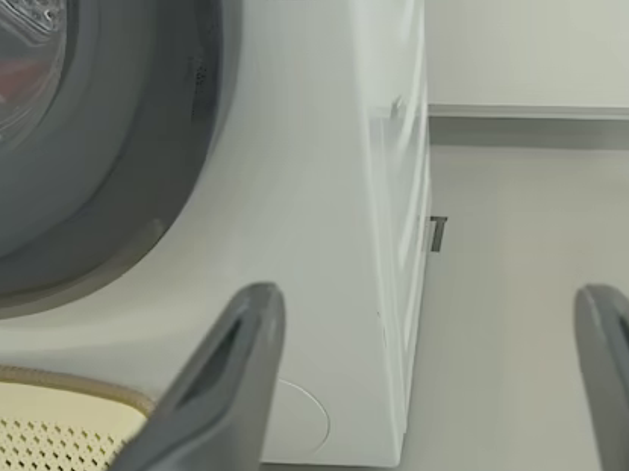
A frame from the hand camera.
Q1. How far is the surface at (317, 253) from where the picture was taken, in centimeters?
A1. The surface at (317, 253) sits about 51.8 cm away.

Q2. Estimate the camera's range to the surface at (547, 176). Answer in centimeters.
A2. I'd estimate 108.4 cm.

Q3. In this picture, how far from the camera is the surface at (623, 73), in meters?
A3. Around 1.005 m.

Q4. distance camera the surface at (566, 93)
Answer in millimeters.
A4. 1040 mm, roughly.

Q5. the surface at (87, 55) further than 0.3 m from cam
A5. Yes.

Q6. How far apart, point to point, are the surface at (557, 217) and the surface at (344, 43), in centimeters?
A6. Around 63.6 cm.

